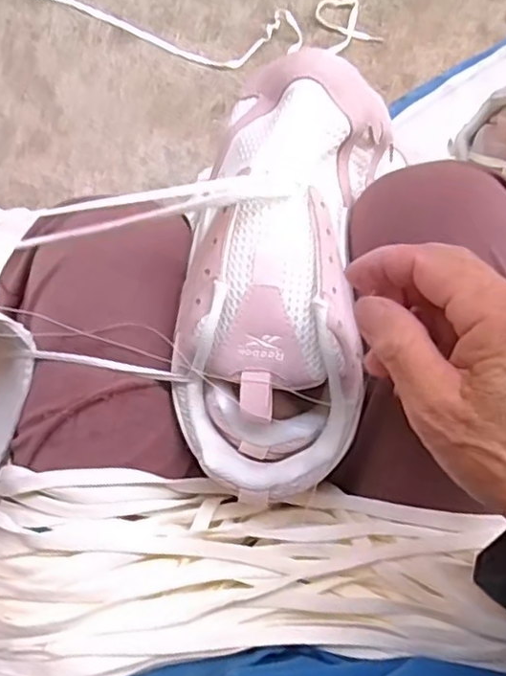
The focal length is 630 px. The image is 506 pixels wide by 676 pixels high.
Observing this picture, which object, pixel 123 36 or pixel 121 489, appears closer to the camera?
pixel 121 489

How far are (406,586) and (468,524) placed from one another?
44 millimetres

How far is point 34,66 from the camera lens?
2.911 ft

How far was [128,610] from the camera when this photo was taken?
1.054 ft

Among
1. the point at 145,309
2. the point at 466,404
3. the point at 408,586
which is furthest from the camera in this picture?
the point at 145,309

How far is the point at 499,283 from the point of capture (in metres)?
0.233

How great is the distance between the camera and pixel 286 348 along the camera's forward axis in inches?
12.59

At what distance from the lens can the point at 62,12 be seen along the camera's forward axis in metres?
0.912

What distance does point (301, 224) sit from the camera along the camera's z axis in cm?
33.3

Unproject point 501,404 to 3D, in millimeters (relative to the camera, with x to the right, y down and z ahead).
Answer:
(88, 23, 222)

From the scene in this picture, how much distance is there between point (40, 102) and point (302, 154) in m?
0.659

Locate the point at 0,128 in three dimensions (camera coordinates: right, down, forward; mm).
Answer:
(-343, -284, 861)

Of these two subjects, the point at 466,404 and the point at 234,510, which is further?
the point at 234,510

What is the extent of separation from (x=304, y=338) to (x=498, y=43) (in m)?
0.787

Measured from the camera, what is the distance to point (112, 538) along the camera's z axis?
1.089ft

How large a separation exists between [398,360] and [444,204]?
0.124 metres

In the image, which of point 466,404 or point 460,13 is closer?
point 466,404

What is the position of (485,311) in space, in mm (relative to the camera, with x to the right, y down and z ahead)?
(85, -10, 228)

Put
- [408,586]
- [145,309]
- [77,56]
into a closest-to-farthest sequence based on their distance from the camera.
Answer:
1. [408,586]
2. [145,309]
3. [77,56]

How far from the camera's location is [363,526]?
0.339 m

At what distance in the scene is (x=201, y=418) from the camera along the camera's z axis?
13.63 inches

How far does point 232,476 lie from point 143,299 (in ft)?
0.351

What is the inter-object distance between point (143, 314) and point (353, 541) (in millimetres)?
165
